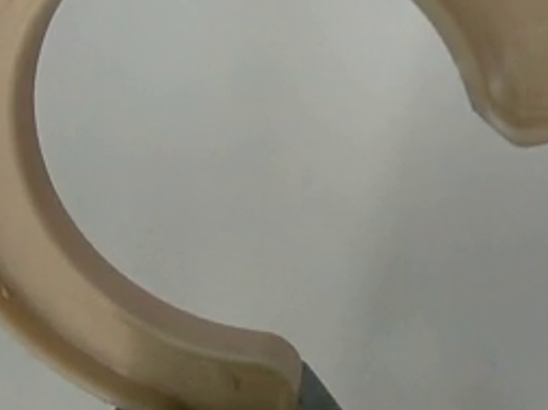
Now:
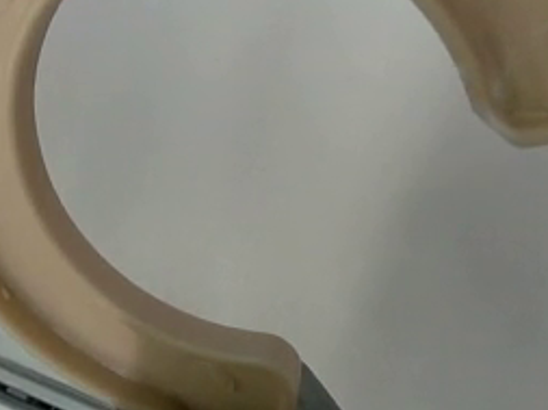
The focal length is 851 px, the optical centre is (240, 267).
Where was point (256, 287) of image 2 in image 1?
hidden
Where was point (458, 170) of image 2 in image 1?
[407, 260]
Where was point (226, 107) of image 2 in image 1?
[194, 208]
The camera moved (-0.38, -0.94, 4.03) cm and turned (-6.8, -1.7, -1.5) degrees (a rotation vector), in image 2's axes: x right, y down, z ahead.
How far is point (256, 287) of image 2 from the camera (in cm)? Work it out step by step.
Match in image 1: hidden, so can't triangulate
Estimated depth ≈ 53.9 cm
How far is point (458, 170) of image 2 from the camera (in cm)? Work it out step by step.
Match in image 1: (407, 260)
Lens distortion: small
Without the rotation = (407, 260) rotated by (6.8, 1.7, 1.5) degrees = (436, 163)
Disparity in x = 436 - 458 = -22 px
Pixels from centre = 436 - 240 = 196 px
Depth = (focal length · move right - pixels from centre · move ahead) / disparity = (851 · (-0.38) - 196 · 4.03) / (-22) = (-323.38 - 789.88) / (-22) = -1113.26 / (-22) = 50.6 cm
